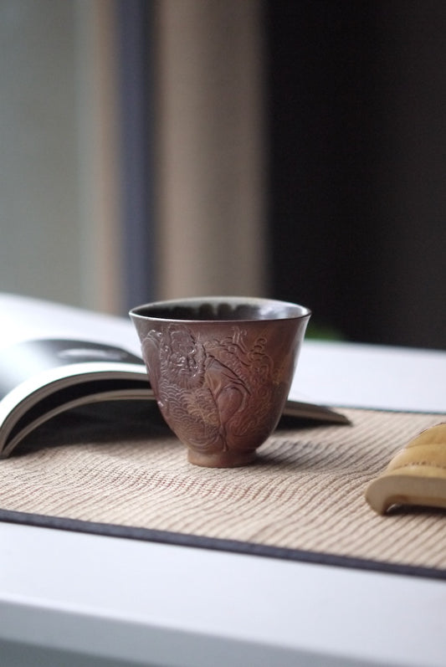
how long is the cup rim located at (217, 300)
In meters, please.
Answer:
0.076 m
How far is the cup rim located at (217, 300) located from the cup foot located at (221, 459) in meters?
Answer:
0.075 m
Report the depth value at the cup foot located at (221, 459). In meters, please.
Answer:
0.536 m
how long is the cup foot located at (221, 459) actually, not in the image
In meters, please.
Answer:
0.028 m
How far should the jaws open to grab the ceramic teacup located at (220, 370) in meters?
Answer:
0.068 m
